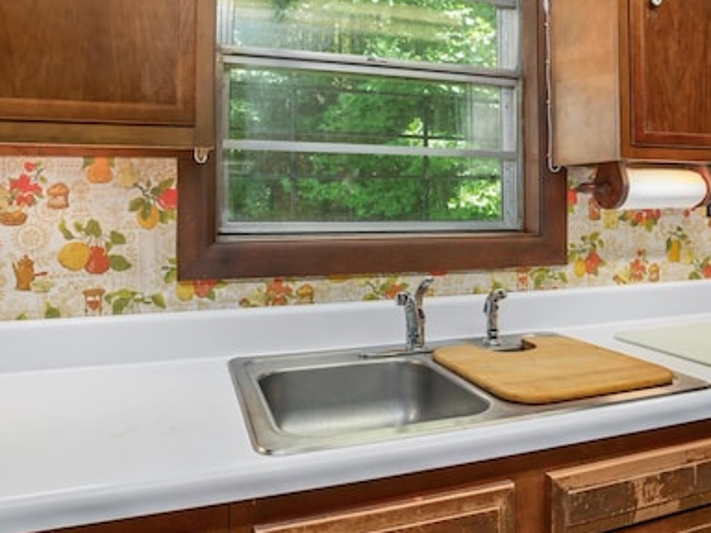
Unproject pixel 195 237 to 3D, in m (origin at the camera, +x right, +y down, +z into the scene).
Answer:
(-0.36, -0.07, 1.41)

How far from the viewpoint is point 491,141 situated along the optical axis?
1791 mm

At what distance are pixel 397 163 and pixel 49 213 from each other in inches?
33.9

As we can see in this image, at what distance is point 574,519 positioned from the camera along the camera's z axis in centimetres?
102

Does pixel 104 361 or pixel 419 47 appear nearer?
pixel 104 361

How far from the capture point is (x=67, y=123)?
1037mm

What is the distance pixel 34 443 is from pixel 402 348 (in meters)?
0.79

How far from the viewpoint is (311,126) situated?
5.36ft

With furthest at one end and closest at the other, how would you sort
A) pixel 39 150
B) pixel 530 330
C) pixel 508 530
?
1. pixel 530 330
2. pixel 39 150
3. pixel 508 530

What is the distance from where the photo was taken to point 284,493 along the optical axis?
884 mm

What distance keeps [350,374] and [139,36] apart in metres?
0.83

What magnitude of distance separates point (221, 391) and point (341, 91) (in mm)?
868

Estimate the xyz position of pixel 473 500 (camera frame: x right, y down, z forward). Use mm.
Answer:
(185, 362, 965)

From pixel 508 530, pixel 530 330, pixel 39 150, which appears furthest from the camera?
pixel 530 330

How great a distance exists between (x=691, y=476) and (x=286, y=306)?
93 cm

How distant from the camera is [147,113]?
1.07 metres

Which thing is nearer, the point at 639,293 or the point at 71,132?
the point at 71,132

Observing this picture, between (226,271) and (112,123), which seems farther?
(226,271)

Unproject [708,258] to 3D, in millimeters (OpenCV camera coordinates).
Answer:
(1129, -26, 1866)

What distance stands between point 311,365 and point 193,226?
1.35 ft

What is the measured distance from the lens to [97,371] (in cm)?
136

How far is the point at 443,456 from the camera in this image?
0.94 m

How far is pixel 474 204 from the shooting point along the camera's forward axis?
5.84 feet
